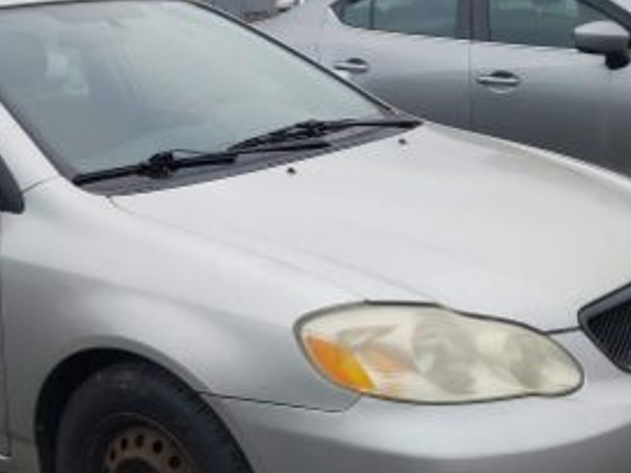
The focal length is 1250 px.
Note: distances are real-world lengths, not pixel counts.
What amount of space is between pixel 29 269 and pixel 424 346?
3.50ft

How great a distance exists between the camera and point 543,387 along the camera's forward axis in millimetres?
2844

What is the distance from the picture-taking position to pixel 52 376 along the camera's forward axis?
3.20m

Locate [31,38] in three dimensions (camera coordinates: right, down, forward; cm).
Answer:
(-88, -61, 383)

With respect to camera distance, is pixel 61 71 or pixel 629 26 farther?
pixel 629 26

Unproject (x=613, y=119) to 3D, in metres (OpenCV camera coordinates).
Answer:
(1.50, -0.59, 6.61)

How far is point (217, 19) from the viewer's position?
15.1 feet

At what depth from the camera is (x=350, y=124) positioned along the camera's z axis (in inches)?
162

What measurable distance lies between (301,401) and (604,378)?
0.72m

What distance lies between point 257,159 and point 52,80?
0.66 meters

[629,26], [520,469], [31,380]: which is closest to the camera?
[520,469]

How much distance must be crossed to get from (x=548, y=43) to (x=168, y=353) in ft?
14.6

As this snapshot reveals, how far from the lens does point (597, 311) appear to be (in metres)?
3.04

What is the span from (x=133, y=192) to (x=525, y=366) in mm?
1114

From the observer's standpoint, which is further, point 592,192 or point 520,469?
point 592,192

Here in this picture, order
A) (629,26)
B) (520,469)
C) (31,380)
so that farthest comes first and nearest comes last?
(629,26), (31,380), (520,469)

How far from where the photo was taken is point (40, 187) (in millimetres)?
3272

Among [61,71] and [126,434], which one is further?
[61,71]

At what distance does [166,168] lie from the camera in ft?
11.3

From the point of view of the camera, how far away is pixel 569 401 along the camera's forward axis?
285 centimetres

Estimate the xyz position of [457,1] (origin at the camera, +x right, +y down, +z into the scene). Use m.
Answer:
(0.78, -1.31, 7.17)

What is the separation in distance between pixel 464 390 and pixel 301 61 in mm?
2077

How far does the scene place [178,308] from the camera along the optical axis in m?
2.93
